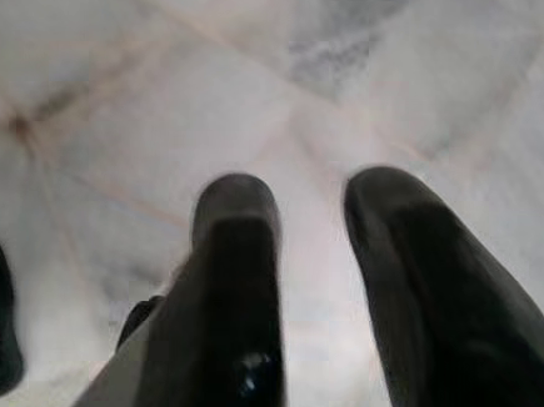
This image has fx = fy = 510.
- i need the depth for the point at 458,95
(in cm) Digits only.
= 68.8
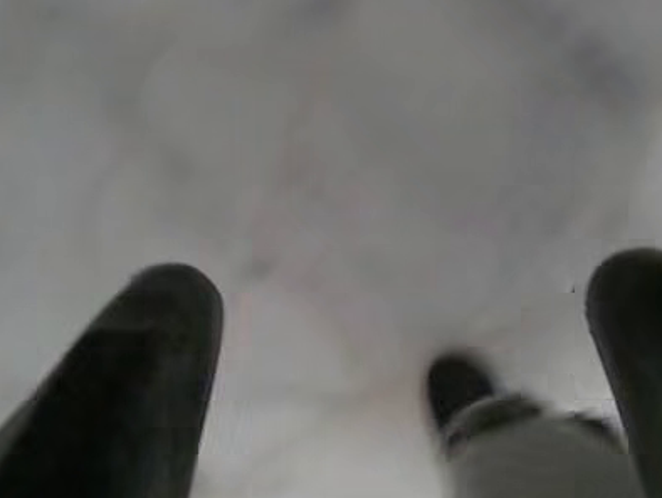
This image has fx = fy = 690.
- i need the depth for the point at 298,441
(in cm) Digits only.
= 65.7
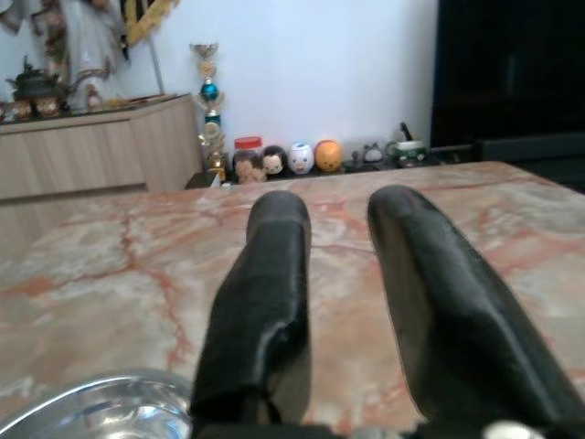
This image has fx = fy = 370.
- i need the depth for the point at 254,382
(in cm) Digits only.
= 6.3
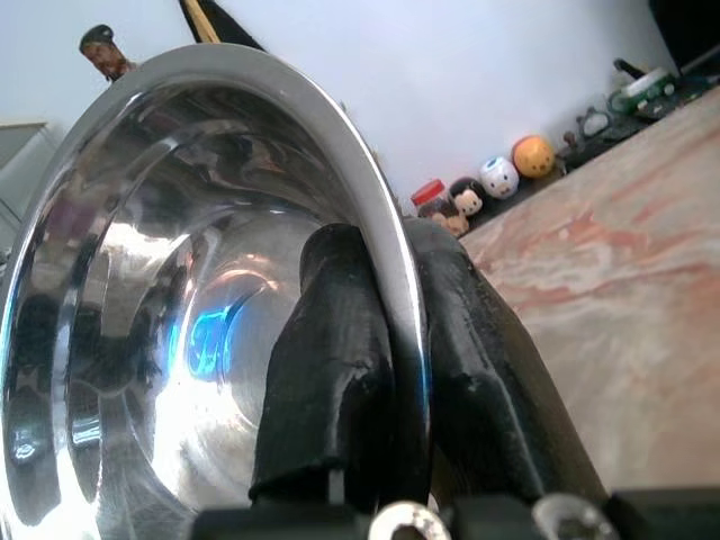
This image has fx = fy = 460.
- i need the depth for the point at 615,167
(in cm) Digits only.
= 60.1
